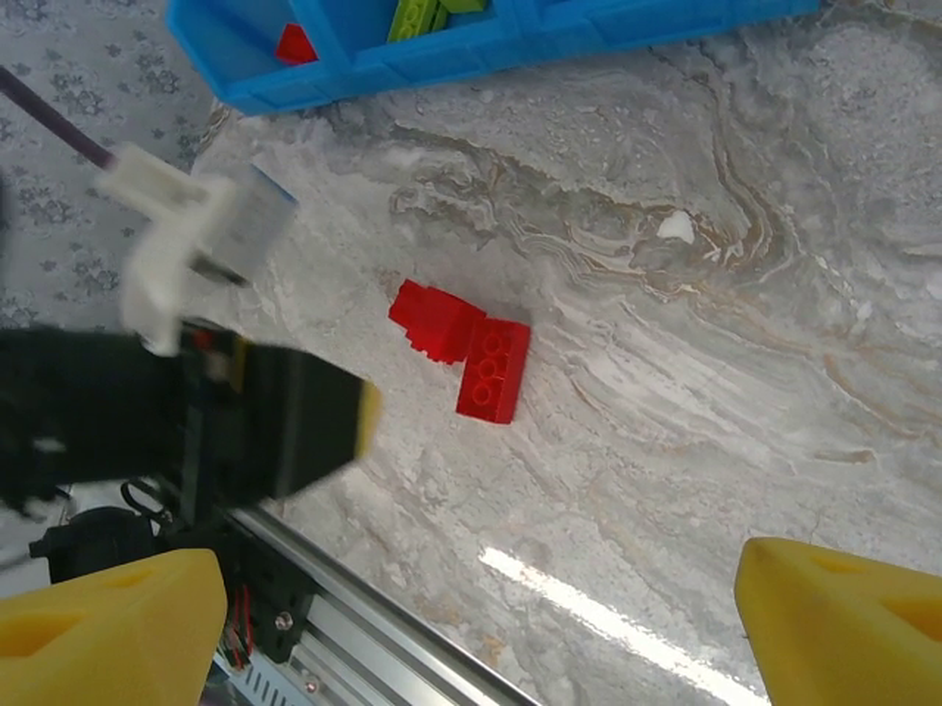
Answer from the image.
- Relative to my gripper, is the tray at 589,37 on the left or the right? Tell me briefly.
- Easy: right.
- Would a 0.5 meters advance of the TCP along its approach vector fall short of the red bricks at 493,368? Answer yes or no.
- No.
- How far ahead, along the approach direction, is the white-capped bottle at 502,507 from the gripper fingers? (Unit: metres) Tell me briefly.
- This photo doesn't show any white-capped bottle.
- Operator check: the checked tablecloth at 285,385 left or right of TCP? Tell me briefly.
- I don't see any checked tablecloth in this image.
